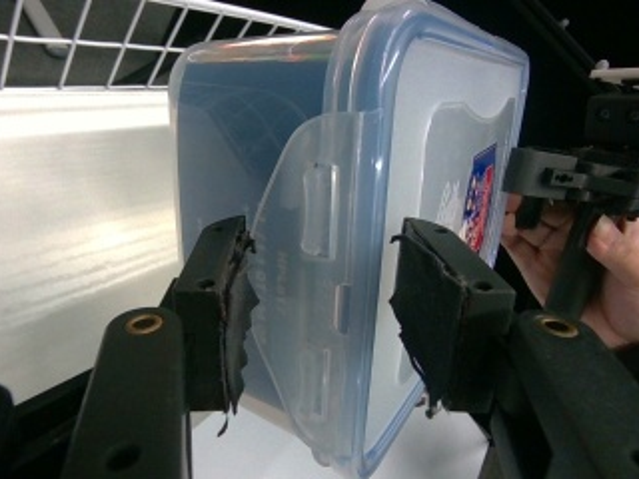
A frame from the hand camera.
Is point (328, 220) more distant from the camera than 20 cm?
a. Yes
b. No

b

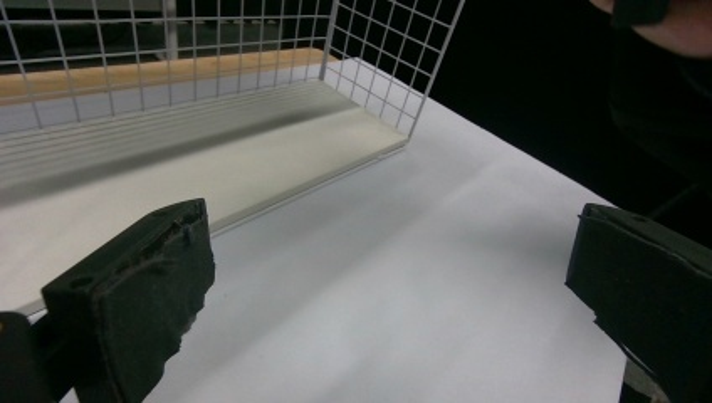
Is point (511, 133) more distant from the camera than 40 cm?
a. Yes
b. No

a

